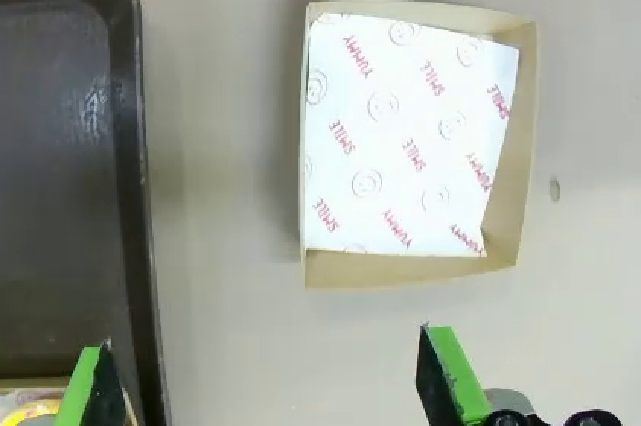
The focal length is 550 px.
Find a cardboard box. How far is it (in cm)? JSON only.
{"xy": [329, 268], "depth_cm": 29.9}
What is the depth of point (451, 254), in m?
0.320
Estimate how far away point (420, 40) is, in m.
0.288
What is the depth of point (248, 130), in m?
0.285
